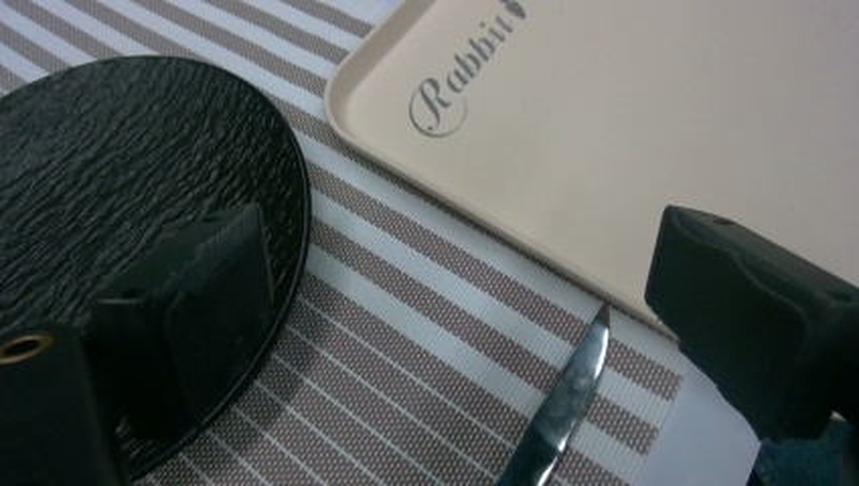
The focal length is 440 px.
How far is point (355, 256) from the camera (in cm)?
20.1
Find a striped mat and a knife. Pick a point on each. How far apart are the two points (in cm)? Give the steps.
Striped mat: at (426, 335), depth ≈ 18.5 cm
Knife: at (562, 406), depth ≈ 16.8 cm
Gap across the image ≈ 5.7 cm
Depth gap = 18.5 − 16.8 = 1.7 cm
Straight-line distance = √(gap across the image² + depth gap²) = √(5.7² + 1.7²) = 5.9 cm
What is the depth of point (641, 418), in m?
0.166
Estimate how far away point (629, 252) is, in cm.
18.9
